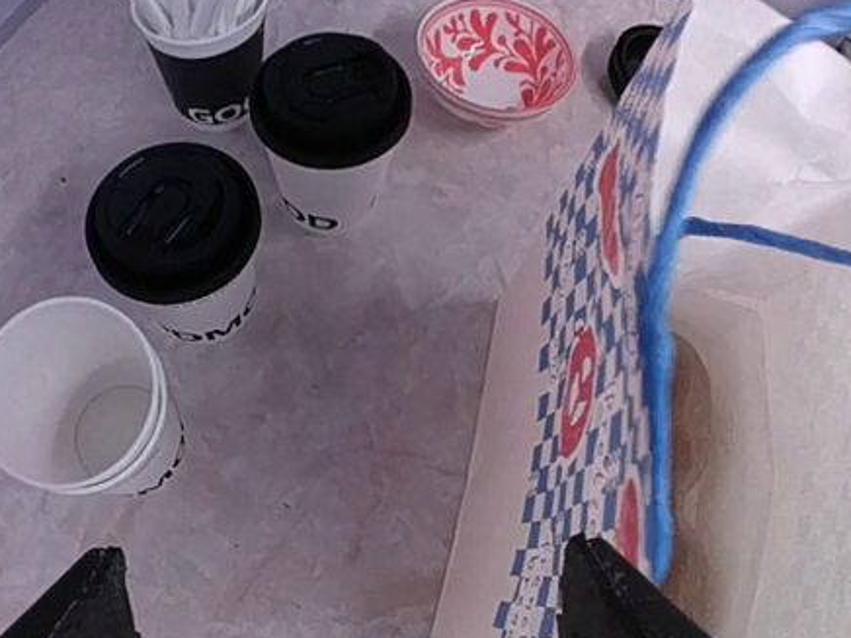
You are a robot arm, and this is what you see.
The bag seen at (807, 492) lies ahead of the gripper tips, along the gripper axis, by 11.9 cm.
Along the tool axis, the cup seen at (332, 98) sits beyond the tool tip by 29.2 cm.
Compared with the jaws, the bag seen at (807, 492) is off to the right.
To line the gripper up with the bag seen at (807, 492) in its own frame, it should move 22.5 cm to the right and 13.6 cm down.
